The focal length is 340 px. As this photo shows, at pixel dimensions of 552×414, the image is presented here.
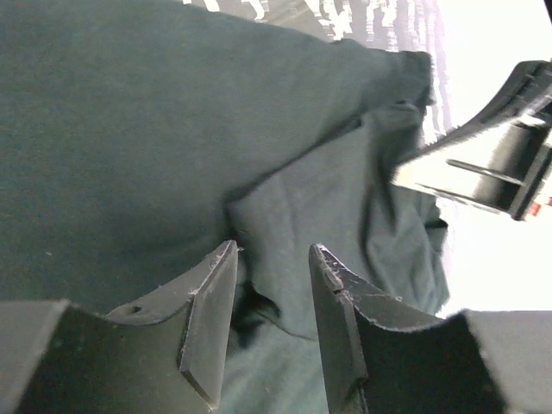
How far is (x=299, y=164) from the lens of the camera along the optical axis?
20.2 centimetres

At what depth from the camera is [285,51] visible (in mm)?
201

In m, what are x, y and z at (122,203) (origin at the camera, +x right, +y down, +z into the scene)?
(-0.062, -0.003, 0.135)

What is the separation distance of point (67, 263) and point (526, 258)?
564 millimetres

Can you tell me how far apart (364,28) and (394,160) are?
109 millimetres

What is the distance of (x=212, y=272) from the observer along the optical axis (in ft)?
0.35

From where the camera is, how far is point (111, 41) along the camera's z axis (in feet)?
0.43

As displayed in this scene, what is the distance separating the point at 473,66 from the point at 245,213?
0.45 meters

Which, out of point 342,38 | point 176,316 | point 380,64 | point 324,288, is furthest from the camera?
point 380,64

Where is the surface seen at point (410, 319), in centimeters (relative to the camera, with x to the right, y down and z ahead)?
(2.6, 2.2, 6.6)

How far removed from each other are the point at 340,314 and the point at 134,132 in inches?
4.32

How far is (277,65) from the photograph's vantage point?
0.20 meters

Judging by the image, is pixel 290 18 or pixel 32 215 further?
pixel 290 18

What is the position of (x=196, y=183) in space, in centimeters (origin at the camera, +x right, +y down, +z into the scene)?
(-3.8, -1.3, 15.9)

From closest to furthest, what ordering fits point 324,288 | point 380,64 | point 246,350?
1. point 324,288
2. point 246,350
3. point 380,64

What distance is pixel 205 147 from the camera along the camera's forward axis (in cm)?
16.3

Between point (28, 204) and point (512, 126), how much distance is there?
0.850ft

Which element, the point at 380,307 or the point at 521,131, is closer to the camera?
the point at 380,307

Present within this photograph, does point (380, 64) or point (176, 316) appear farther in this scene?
point (380, 64)

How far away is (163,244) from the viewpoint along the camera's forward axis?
0.482 ft

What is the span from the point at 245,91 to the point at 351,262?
134 millimetres

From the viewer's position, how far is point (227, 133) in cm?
17.2

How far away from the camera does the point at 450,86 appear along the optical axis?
40.8cm
